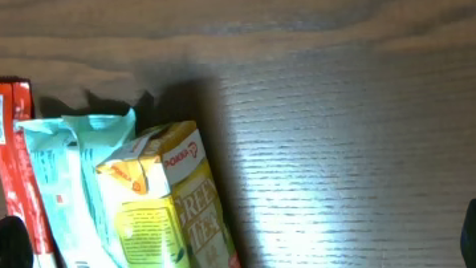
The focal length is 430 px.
<question>Could the gripper sweep through the whole left half of the photo and hit the pale green packet at <72, 142>?</question>
<answer>yes</answer>
<question>Is the package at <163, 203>'s center x pixel coordinate greater than the pale green packet at <72, 142>'s?</question>
<answer>yes</answer>
<question>Someone named the side of the red snack packet at <7, 97> that the package is on and got it wrong. Which side did they name, right or left?</question>
<answer>left</answer>
